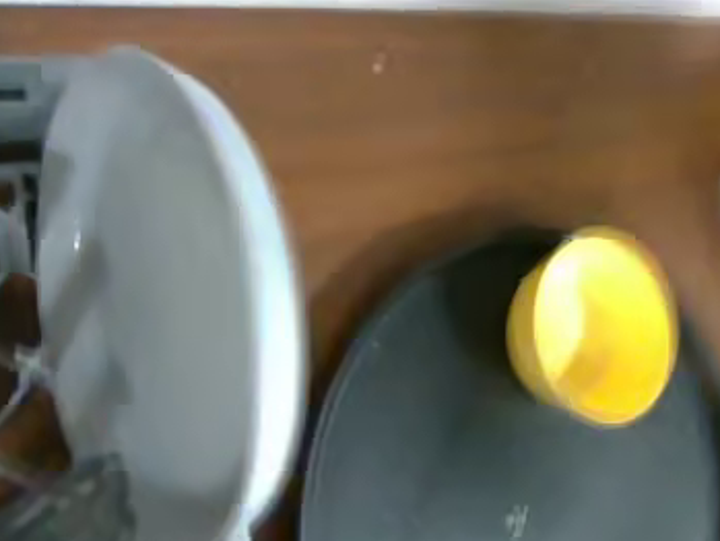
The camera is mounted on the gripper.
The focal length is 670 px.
What's the range from the camera to the spot at pixel <19, 275>?
1) 33.1 cm
2) 15.3 cm
1
closest to cam between the spot at pixel <209, 343> and the spot at pixel <454, 77>?
1) the spot at pixel <454, 77>
2) the spot at pixel <209, 343>
2
depth of the spot at pixel <655, 440>
1) 95.1 cm
2) 47.8 cm
2
